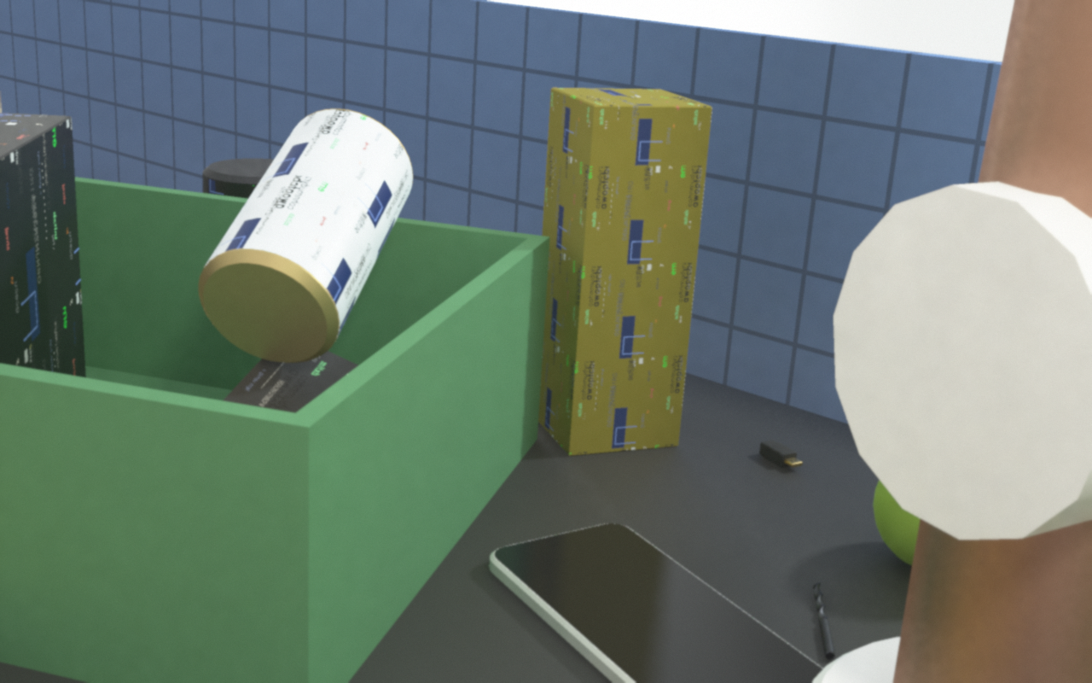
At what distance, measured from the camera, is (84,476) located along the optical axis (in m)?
0.46

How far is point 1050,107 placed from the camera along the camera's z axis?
34.5 cm

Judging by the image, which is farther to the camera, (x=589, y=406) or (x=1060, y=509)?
(x=589, y=406)

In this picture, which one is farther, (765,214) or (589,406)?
(765,214)

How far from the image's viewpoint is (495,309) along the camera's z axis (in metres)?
0.62

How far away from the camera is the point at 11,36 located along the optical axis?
163.5 centimetres

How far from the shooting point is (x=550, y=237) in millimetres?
729

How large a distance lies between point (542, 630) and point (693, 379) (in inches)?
13.45

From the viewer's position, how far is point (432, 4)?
1.15 meters

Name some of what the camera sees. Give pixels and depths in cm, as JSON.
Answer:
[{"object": "can", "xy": [307, 237], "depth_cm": 56.4}]

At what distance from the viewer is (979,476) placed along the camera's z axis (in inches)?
14.14

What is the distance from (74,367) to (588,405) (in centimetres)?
28.7

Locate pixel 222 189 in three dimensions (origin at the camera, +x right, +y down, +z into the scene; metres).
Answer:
(-0.217, -0.101, 0.858)

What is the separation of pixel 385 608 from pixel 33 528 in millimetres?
141

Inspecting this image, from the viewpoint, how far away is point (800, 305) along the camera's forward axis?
0.97 m

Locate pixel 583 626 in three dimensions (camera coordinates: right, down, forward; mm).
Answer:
(15, 118, 533)

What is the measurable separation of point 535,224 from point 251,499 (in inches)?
27.80
